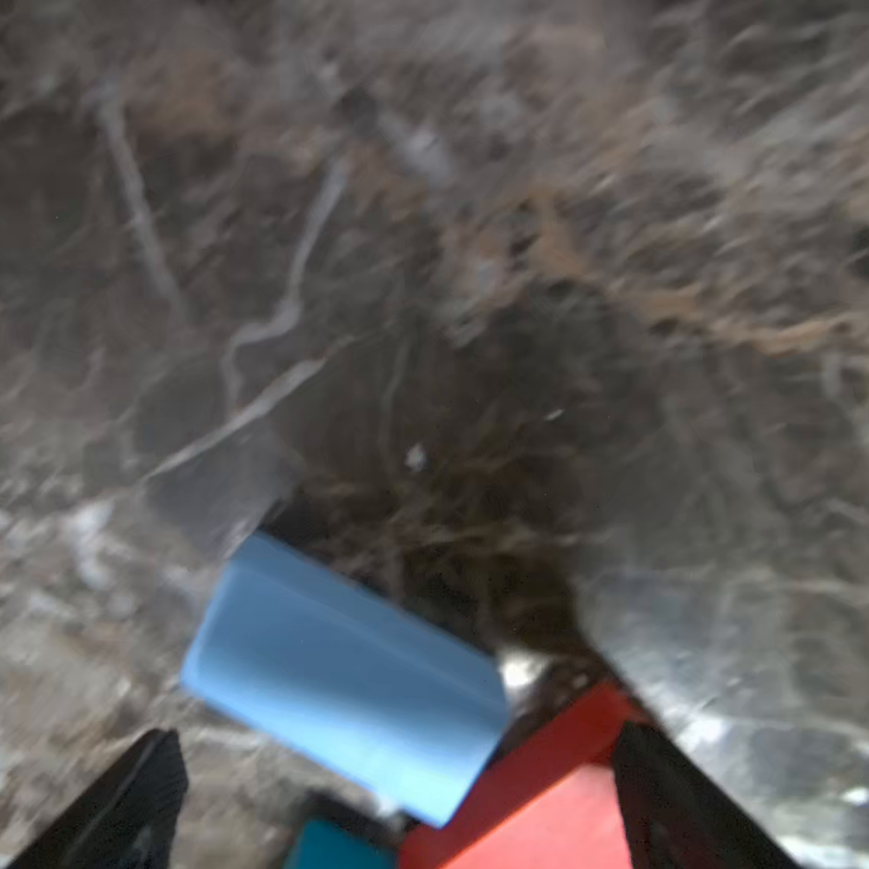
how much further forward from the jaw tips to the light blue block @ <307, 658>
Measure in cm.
0.8 centimetres.

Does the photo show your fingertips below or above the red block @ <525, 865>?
Above.

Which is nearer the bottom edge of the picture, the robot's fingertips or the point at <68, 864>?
The point at <68, 864>.

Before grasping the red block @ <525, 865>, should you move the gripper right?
Yes.

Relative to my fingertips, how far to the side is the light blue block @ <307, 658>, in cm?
Left: 1.6 centimetres.

